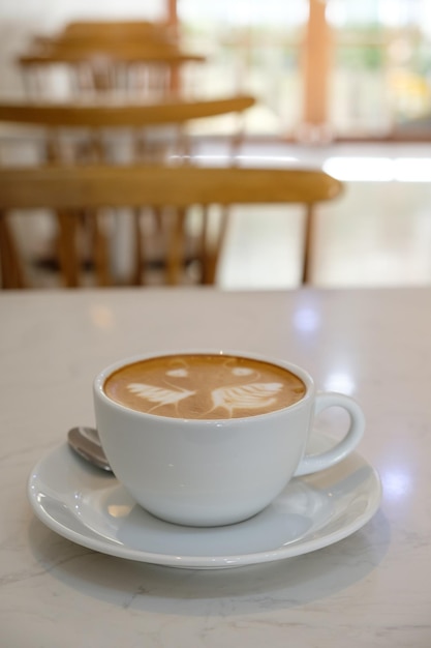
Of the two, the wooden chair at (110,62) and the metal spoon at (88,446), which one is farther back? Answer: the wooden chair
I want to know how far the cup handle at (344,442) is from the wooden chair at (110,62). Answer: 2959 mm
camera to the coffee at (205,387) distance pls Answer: 639 mm
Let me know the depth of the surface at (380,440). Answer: 730 mm
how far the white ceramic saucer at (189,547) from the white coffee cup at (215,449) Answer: 42 mm
